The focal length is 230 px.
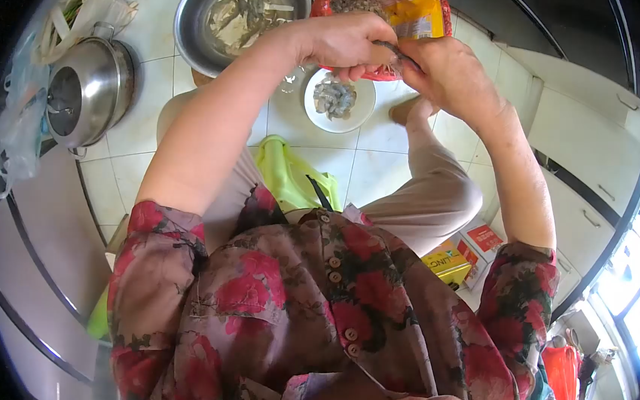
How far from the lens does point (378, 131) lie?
2.423 feet

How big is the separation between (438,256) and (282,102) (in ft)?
2.504

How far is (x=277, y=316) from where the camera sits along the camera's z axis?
0.183 metres

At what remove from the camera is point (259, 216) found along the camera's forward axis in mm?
347

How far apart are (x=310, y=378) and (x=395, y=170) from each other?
80.8cm

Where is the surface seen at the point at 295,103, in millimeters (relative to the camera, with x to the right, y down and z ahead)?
(-75, -291, 658)

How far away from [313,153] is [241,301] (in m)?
0.617

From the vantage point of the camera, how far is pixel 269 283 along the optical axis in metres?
0.203

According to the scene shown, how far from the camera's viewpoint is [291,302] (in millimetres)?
211

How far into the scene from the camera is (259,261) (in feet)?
0.715

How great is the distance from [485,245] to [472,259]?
0.318ft

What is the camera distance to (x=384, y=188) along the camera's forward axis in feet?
2.895

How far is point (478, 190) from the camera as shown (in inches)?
16.31

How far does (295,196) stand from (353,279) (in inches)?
12.90

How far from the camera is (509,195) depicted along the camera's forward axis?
193 millimetres

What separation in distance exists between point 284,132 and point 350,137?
8.37 inches

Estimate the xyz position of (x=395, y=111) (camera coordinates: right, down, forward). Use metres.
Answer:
(0.246, -0.294, 0.700)

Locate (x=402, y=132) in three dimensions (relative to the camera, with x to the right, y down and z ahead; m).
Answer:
(0.285, -0.239, 0.751)
